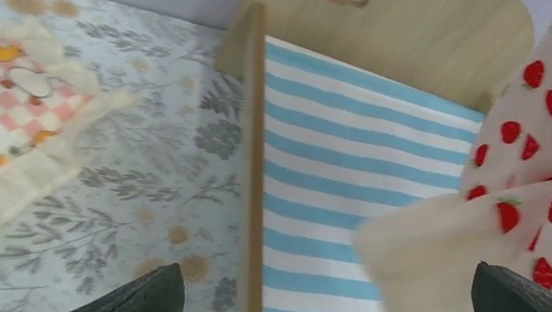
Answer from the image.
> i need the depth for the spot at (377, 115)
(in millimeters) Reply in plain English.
The depth of the spot at (377, 115) is 636 millimeters.
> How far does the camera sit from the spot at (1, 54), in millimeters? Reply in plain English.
Relative to the camera, the spot at (1, 54) sits at a depth of 517 millimeters.
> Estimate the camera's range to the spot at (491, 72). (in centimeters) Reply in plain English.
Seen from the camera, the spot at (491, 72) lies at a depth of 68.8 centimeters.
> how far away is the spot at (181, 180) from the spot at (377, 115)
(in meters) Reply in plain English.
The spot at (377, 115) and the spot at (181, 180) are 0.246 meters apart.
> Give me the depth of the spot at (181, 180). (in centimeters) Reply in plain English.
The estimated depth of the spot at (181, 180) from the camera is 58.6 centimeters.
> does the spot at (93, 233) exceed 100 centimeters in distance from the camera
no
